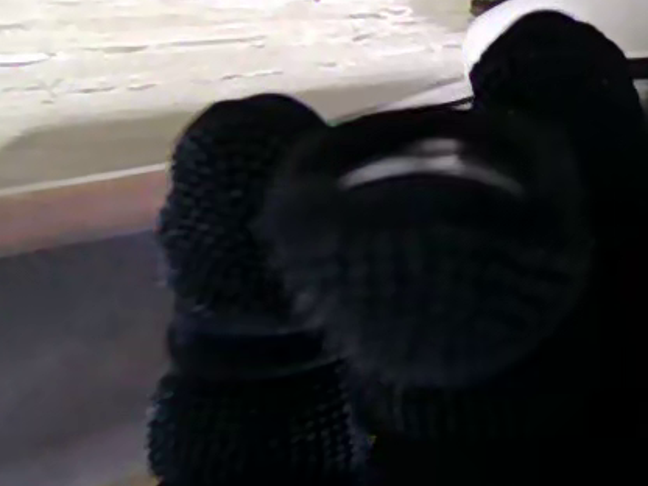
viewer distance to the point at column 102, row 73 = 0.220 m
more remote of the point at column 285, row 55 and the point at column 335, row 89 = the point at column 335, row 89
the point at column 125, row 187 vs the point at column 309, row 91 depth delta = 0.244 m
